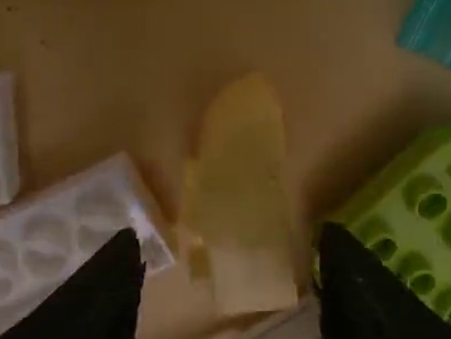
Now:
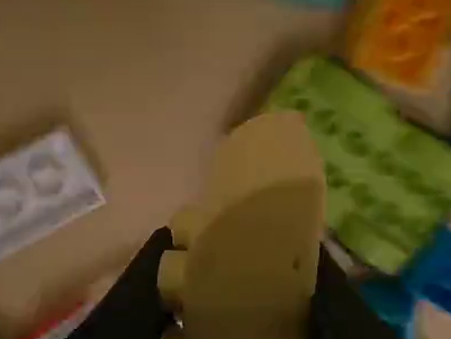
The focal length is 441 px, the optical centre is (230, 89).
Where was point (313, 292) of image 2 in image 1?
on the gripper
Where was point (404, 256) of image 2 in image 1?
out of view
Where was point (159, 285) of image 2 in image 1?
on the gripper
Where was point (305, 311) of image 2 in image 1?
on the gripper
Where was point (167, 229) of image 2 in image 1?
on the gripper
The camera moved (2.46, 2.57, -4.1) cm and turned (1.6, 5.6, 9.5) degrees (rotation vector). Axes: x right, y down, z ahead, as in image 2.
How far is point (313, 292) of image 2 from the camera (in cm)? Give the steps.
Same point in image 1: it moves with the camera, so can't triangulate
Depth ≈ 6.8 cm
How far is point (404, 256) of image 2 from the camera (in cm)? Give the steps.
Same point in image 1: out of view, so can't triangulate
Depth ≈ 17.6 cm
